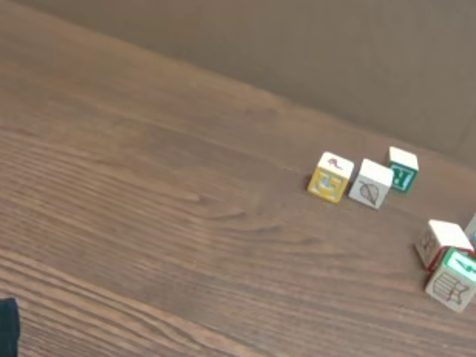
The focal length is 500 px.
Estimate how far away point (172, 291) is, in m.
0.32
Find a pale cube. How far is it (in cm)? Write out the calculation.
Position in the image: (459, 274)
Edges: (442, 303), (470, 258)
Size in the image = √((470 - 442)² + (303 - 258)²) = 53 px
True size ≈ 4.0 cm
Distance from the camera = focal length × true size / size in the image = 500 × 4.0 / 53 = 37.7 cm
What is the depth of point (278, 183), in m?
0.46
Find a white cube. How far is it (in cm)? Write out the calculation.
Position in the image: (374, 180)
Edges: (363, 203), (380, 165)
Size in the image = √((380 - 363)² + (203 - 165)²) = 42 px
True size ≈ 3.9 cm
Distance from the camera = focal length × true size / size in the image = 500 × 3.9 / 42 = 46.4 cm
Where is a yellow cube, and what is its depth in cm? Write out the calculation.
Position in the image: (333, 173)
Edges: (322, 196), (339, 158)
Size in the image = √((339 - 322)² + (196 - 158)²) = 42 px
True size ≈ 3.8 cm
Distance from the camera = focal length × true size / size in the image = 500 × 3.8 / 42 = 45.2 cm
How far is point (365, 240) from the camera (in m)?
0.42
